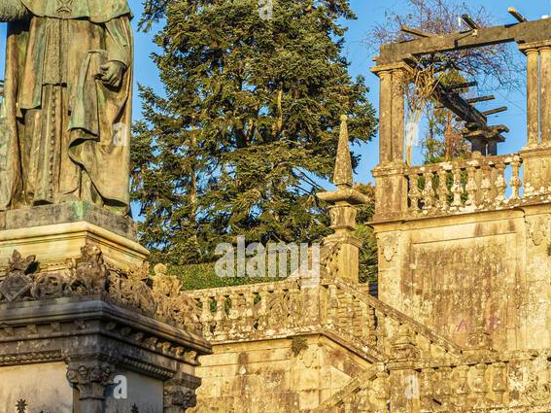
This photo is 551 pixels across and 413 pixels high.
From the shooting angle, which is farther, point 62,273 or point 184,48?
point 184,48

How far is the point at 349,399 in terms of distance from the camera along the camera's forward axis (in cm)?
2776

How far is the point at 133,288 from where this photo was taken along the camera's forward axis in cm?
1621

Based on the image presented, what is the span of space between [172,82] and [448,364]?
26011mm

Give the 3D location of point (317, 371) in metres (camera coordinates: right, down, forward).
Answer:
(0.74, 2.94, 32.67)

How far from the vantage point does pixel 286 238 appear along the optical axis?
49278 mm

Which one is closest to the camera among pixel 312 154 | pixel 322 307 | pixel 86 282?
pixel 86 282

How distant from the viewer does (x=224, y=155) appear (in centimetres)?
5077

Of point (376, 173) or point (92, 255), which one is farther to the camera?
point (376, 173)

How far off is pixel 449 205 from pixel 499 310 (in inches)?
91.3

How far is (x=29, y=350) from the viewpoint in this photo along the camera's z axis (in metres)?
15.7

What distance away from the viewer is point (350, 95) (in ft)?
167

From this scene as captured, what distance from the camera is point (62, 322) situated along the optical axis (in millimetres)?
15517

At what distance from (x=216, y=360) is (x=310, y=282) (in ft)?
7.73

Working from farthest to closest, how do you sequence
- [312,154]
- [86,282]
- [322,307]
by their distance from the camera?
[312,154] > [322,307] > [86,282]

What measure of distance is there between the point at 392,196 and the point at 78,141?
1901cm

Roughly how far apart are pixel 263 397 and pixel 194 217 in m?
18.4

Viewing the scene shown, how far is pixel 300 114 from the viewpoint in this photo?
5065 cm

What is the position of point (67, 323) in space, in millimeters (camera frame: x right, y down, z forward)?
(-1756, 984, 15509)

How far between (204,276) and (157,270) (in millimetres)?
29540

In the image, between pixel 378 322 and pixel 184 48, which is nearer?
pixel 378 322

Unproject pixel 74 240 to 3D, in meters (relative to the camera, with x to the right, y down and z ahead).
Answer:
(-1.79, 0.30, 16.39)

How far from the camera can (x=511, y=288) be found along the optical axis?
33.9m
